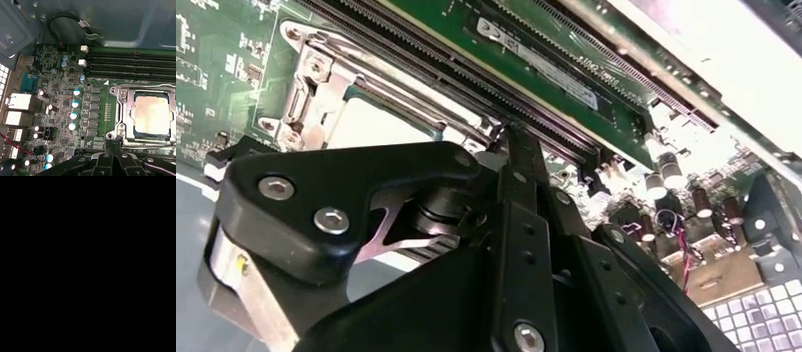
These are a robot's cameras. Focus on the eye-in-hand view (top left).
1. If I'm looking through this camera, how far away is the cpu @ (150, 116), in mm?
around 174 mm
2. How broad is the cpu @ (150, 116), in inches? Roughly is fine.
around 2 in
